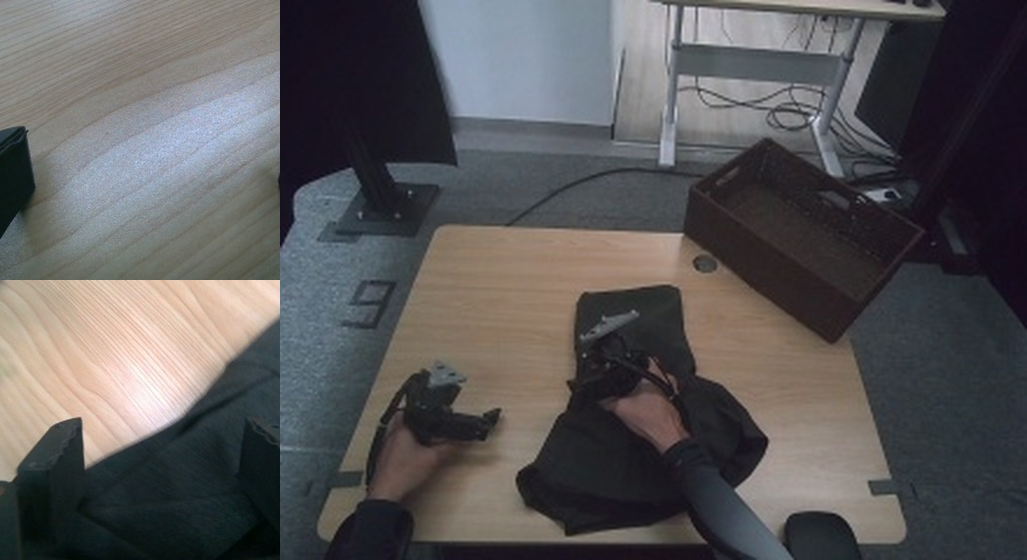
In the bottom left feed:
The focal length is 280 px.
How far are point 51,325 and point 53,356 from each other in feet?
0.101

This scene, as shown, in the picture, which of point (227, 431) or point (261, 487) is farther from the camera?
point (227, 431)

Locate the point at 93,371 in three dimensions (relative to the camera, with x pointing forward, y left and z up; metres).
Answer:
(0.190, 0.032, 0.033)

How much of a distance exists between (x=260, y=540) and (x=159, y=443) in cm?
7.0

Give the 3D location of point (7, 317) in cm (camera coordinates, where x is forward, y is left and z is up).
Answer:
(21.8, 10.6, 8.2)

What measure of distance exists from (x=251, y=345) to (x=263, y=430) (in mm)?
115

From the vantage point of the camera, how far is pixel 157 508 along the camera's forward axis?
13.1 cm

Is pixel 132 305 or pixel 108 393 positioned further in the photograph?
pixel 132 305

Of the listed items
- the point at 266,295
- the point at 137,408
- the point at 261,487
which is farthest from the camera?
the point at 266,295

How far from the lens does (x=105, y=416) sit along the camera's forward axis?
175mm

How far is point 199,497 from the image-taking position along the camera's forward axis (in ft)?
0.429

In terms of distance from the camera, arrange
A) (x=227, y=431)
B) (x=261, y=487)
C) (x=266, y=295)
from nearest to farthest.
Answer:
(x=261, y=487) → (x=227, y=431) → (x=266, y=295)

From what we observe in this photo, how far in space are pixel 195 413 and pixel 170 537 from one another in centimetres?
7.2

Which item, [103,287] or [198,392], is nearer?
[198,392]

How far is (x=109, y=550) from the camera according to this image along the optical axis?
0.122 meters

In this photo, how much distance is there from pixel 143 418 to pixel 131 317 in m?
0.084

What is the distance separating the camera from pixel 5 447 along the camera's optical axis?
6.78 inches

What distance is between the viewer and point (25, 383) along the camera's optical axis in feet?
0.625

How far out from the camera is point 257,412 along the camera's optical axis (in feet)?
0.529

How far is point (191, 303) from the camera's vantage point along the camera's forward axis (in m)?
0.208

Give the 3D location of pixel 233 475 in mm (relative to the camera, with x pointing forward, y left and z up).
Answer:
(136, -46, -28)

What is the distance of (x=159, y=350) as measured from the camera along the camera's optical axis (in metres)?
0.192
